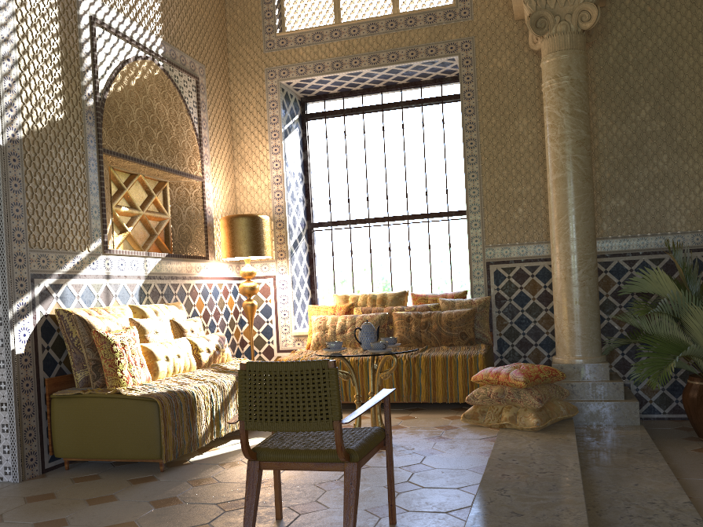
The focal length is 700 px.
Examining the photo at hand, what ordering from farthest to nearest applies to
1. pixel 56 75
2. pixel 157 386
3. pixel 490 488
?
1. pixel 56 75
2. pixel 157 386
3. pixel 490 488

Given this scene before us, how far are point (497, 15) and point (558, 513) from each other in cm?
763

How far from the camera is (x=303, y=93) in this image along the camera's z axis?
465 inches

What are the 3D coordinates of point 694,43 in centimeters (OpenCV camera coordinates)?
(458, -293, 945)

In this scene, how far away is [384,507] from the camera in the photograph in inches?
198

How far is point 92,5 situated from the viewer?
8.00m

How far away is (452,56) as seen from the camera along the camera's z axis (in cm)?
1035

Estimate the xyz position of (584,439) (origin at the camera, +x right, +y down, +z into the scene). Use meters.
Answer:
(2.60, 1.97, 7.69)

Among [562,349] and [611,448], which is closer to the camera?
[611,448]

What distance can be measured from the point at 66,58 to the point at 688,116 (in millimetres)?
7789

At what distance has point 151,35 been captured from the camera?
9.18 m

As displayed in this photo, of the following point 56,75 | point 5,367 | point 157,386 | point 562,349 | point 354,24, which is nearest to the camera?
point 5,367

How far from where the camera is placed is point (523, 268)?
9973 millimetres

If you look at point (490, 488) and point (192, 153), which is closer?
point (490, 488)

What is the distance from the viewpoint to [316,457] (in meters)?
4.19

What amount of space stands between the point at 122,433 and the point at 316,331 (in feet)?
13.1

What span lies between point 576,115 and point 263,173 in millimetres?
4806

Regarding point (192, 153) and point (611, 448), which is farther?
point (192, 153)

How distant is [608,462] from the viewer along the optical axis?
263 inches

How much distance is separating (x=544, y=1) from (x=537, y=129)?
1745mm

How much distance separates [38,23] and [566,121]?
6.20m

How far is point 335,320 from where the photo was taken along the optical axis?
10.0m

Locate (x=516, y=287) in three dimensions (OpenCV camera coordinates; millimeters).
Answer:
(2373, 342, 9998)
